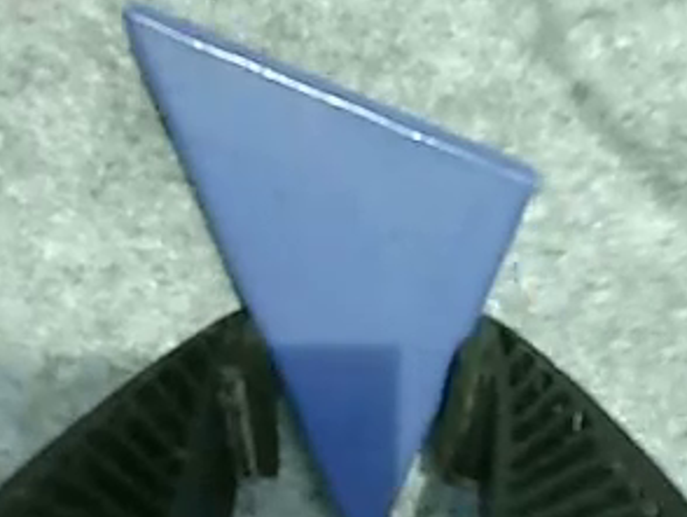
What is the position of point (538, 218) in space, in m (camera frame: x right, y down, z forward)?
(0.023, -0.005, 0.121)

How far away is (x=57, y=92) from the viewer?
0.116 metres

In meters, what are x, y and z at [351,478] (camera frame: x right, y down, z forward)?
(0.001, 0.024, 0.118)

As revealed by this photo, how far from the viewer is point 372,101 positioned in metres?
0.114

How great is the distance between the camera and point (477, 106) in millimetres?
119

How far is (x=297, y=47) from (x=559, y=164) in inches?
1.29

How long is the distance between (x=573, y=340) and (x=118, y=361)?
52mm

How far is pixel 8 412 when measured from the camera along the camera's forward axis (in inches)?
4.82

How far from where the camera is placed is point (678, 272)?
0.403 feet

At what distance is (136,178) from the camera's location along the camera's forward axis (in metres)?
0.118

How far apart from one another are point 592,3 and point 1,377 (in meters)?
0.079

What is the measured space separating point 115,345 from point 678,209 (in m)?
0.066

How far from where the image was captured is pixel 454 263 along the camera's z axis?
0.369ft

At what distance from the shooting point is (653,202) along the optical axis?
4.77 inches

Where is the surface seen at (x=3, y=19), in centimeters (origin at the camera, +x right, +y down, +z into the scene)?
(-3.7, -2.6, 11.5)

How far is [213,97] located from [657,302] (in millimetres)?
56

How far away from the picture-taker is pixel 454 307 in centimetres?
11.3
